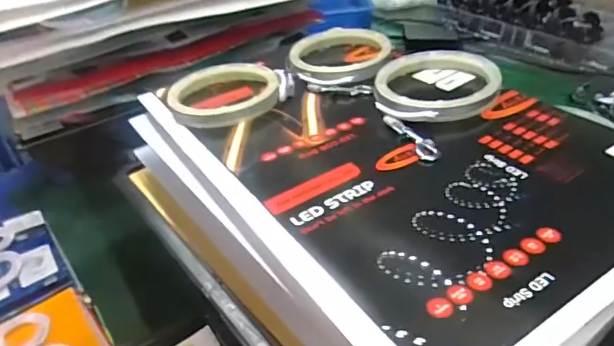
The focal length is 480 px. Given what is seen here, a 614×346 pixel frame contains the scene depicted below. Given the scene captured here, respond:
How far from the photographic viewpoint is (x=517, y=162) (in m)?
0.392

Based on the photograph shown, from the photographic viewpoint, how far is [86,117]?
78.0cm

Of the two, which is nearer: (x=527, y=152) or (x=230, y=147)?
(x=527, y=152)

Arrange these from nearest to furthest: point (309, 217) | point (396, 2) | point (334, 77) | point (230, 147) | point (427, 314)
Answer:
1. point (427, 314)
2. point (309, 217)
3. point (230, 147)
4. point (334, 77)
5. point (396, 2)

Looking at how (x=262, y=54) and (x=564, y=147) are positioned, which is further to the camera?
(x=262, y=54)

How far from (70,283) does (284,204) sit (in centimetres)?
110.3

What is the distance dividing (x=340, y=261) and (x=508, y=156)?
0.185m

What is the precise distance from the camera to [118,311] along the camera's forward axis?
1458mm

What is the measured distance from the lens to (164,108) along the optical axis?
54.2cm

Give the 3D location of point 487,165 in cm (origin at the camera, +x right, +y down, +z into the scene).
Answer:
(14.9, -0.6, 39.2)

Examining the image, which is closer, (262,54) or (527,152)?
(527,152)

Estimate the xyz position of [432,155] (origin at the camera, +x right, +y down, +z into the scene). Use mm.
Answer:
(108, -15, 414)

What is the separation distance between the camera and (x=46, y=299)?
1.204 metres

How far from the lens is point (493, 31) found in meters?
1.030

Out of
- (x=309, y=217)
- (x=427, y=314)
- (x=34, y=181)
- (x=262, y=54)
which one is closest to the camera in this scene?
(x=427, y=314)

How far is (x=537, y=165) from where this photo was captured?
0.384 meters

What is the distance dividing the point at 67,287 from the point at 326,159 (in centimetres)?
108.8

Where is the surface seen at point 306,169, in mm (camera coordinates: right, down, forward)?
(0, -3, 424)

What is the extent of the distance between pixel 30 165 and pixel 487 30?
176.1 centimetres

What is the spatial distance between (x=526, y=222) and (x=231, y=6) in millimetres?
628

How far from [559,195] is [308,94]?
0.904 feet

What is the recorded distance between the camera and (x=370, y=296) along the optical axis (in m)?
0.298

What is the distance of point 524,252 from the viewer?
313mm
